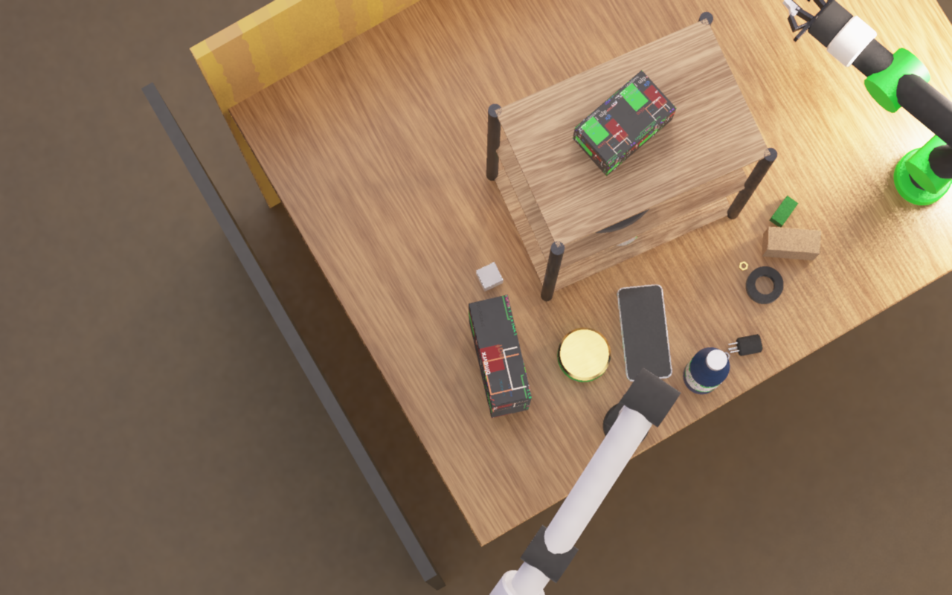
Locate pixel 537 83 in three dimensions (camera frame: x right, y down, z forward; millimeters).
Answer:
(100, -350, 3664)

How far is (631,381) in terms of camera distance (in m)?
3.589

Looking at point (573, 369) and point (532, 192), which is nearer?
point (532, 192)

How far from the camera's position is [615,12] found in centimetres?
368.1

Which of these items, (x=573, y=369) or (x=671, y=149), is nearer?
(x=671, y=149)

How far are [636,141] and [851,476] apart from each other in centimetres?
155.6

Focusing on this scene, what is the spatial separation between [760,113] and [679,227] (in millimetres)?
234

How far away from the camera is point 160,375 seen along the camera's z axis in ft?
14.664

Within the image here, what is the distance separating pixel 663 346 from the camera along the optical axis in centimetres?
359.5

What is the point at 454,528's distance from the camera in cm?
442.8

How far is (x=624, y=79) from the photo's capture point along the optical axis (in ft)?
10.445

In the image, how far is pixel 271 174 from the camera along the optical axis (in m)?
3.642

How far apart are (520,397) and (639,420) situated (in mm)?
476

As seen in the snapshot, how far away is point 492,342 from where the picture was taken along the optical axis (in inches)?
133.56

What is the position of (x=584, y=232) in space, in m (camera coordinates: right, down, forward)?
(0.152, -0.092, 3.152)

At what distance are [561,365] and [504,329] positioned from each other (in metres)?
0.204
